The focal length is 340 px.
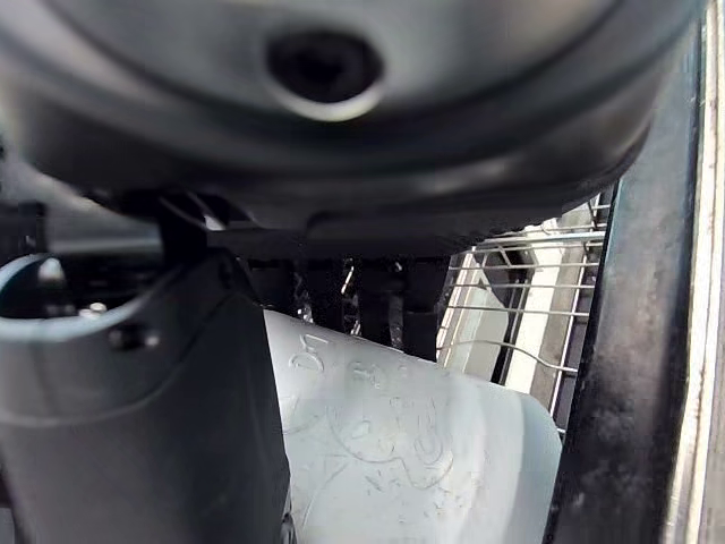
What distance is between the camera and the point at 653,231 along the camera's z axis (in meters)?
0.124

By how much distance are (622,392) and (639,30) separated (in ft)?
0.325

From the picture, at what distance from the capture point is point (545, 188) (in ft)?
0.193

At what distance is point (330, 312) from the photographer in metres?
0.136

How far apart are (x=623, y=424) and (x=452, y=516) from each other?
2.20 inches

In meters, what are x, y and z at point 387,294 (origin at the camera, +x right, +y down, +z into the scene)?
(0.010, 0.004, 0.129)

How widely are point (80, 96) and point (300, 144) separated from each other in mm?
27

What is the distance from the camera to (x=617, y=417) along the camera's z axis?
9.9 centimetres

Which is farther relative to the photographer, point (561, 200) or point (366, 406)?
point (366, 406)

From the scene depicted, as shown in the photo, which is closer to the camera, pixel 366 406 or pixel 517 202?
pixel 517 202

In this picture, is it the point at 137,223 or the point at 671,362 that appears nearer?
the point at 137,223

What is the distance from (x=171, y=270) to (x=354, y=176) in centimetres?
3.0

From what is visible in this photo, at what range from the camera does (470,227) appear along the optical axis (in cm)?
6.9

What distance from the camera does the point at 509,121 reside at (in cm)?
4.8

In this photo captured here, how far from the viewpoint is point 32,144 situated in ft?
0.151

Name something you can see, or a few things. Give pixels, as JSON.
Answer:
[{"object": "cup", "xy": [419, 455]}]

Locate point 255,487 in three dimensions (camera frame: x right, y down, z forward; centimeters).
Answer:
(-2.0, 3.9, 6.5)

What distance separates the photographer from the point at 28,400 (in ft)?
0.134
